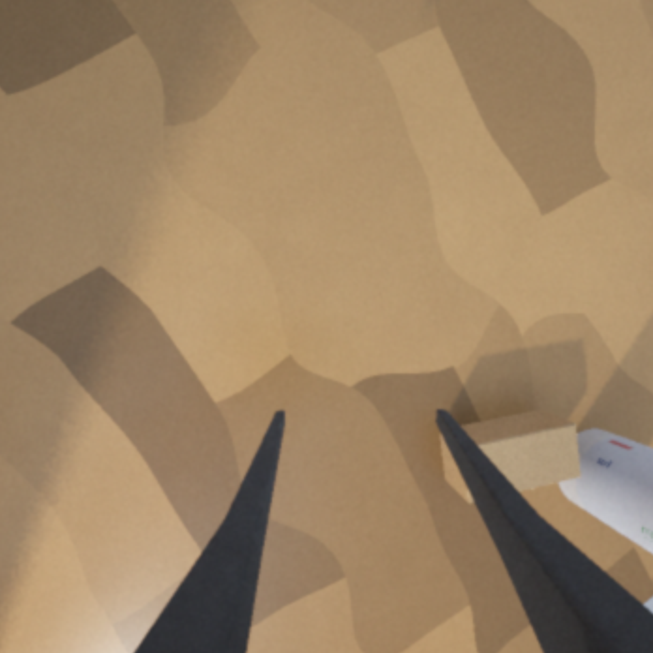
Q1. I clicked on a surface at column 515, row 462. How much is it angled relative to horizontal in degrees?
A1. about 0°

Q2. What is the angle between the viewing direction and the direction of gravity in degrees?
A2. about 9°

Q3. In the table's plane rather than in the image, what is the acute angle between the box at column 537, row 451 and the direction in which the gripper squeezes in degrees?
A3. about 8°

